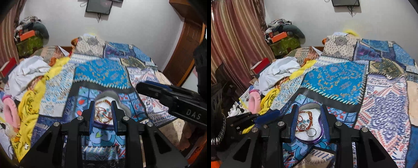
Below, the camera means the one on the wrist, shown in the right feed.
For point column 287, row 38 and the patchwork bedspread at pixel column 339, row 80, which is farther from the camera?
point column 287, row 38
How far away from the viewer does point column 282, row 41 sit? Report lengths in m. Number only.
1.310
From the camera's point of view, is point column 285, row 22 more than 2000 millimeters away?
no
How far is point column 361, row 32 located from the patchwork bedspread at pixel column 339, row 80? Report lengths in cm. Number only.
127.4
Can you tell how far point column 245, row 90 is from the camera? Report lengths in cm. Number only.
131.4
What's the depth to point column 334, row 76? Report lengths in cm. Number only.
31.7
